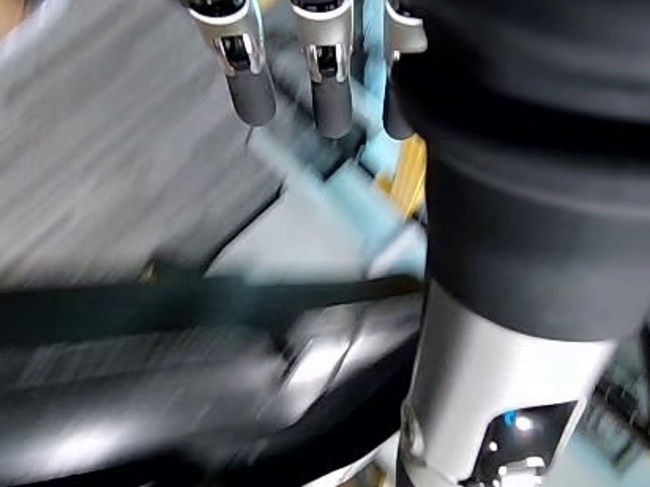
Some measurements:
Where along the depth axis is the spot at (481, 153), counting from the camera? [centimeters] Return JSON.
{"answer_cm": 7.1}

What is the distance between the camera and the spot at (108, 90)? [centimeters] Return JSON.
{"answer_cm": 108.7}

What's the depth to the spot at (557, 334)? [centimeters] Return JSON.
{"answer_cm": 8.7}

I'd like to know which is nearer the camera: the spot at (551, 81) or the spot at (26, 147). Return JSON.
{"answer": "spot at (551, 81)"}

